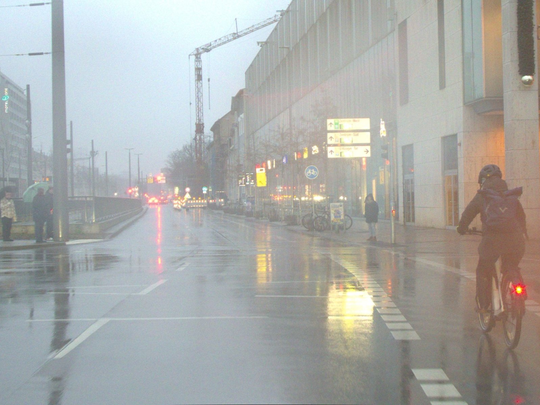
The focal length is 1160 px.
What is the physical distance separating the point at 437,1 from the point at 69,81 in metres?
17.5

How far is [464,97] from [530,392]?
109 ft

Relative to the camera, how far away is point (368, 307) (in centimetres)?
4743

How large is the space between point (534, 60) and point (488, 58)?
4.47m

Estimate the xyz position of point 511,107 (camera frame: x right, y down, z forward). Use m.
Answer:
(8.23, -3.21, 39.45)

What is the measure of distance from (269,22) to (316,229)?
8.62 meters

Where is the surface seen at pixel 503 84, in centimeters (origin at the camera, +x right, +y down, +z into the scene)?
(788, -396, 3916)

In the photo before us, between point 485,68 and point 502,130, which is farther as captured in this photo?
point 485,68

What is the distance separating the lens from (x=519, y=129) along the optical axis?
118 ft

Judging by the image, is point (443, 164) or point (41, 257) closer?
point (41, 257)

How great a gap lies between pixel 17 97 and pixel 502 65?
17133 millimetres

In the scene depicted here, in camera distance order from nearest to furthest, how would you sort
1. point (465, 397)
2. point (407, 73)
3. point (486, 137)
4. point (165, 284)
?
point (465, 397)
point (165, 284)
point (486, 137)
point (407, 73)

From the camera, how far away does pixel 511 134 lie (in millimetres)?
41609

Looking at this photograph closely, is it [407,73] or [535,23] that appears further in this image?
[407,73]

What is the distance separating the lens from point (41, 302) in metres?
30.0

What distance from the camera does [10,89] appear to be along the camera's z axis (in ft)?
98.3

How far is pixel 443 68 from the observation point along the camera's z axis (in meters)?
46.6

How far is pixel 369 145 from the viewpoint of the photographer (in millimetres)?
47320

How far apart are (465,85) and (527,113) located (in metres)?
7.04

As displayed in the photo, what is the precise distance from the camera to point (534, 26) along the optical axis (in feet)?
117

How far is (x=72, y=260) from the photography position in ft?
118

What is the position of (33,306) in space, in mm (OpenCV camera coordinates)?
(-6132, 2682, 30002)

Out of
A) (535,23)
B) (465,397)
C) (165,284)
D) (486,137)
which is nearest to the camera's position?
(465,397)
